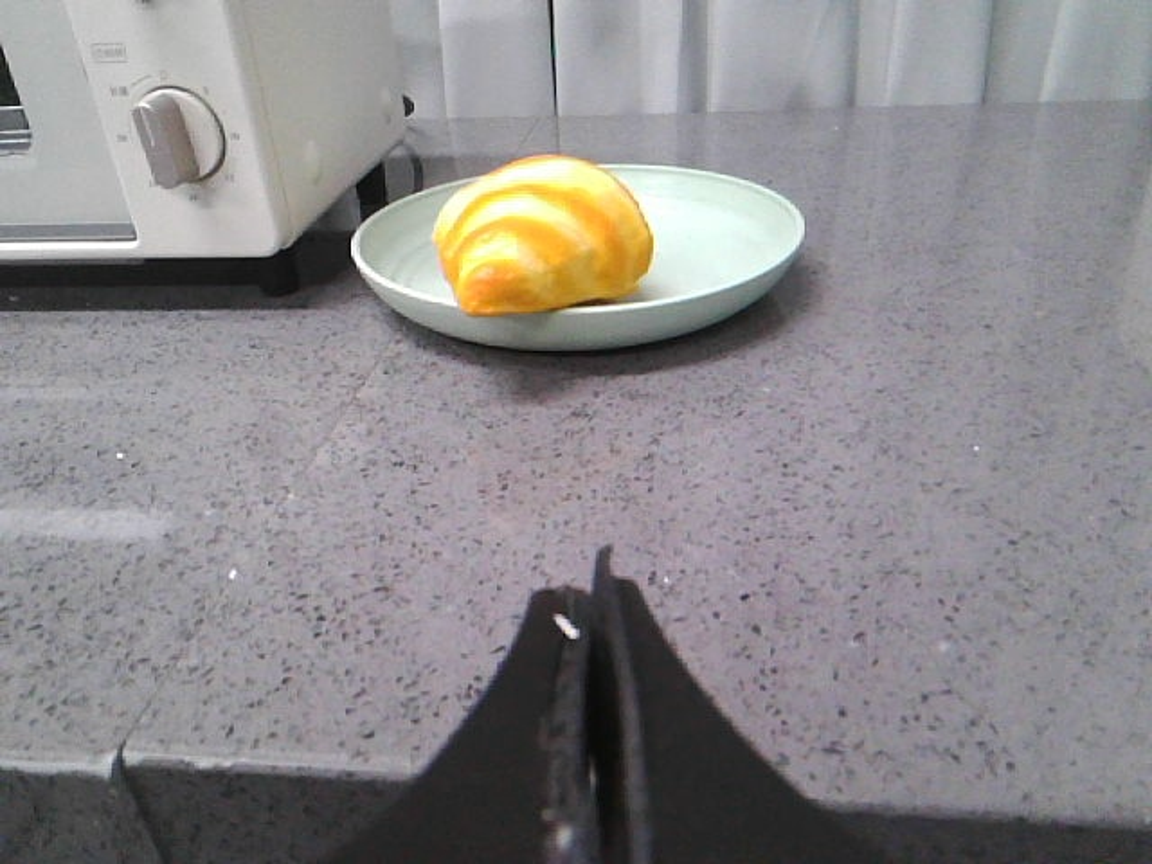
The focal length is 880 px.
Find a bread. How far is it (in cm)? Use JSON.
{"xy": [542, 236], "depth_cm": 29.8}
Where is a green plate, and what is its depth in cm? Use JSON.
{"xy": [720, 252], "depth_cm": 40.8}
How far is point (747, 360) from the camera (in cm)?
33.2
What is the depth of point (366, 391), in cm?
32.6
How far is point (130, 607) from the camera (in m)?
0.229
